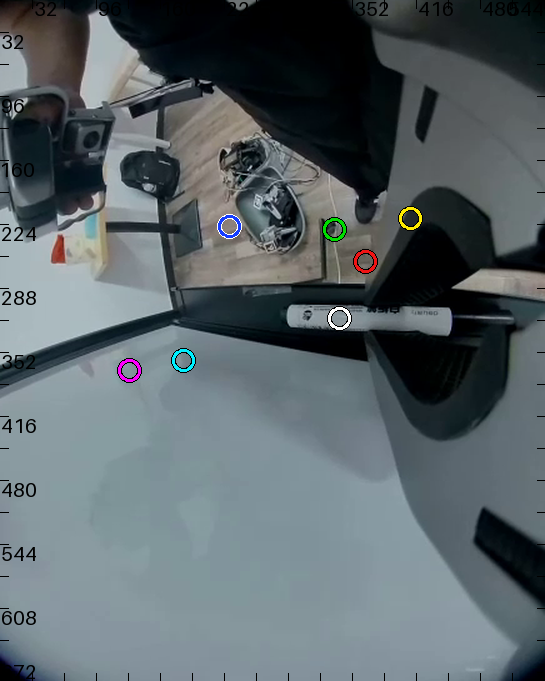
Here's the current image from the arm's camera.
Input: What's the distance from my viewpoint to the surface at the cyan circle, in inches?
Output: 5.6
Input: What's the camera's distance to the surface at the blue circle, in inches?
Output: 39.3
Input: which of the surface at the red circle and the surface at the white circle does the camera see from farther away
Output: surface at the red circle
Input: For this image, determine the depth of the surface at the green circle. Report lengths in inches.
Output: 26.0
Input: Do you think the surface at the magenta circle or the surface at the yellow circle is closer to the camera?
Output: surface at the yellow circle
